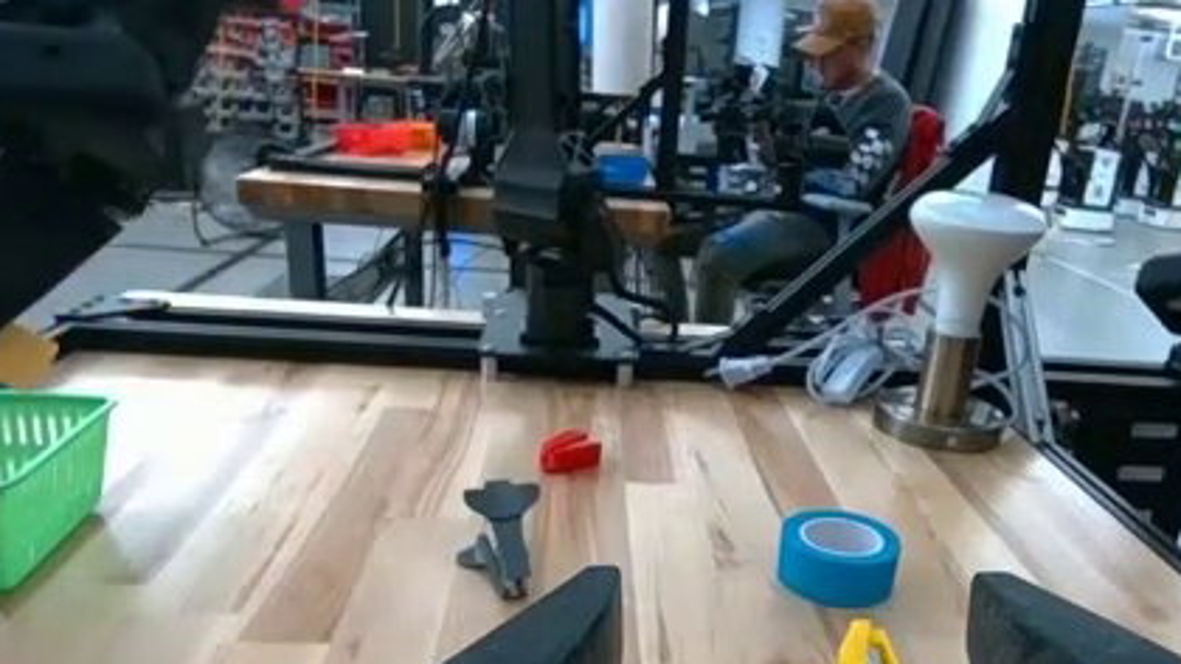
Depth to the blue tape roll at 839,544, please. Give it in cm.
~48 cm
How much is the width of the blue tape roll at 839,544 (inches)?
~2 in
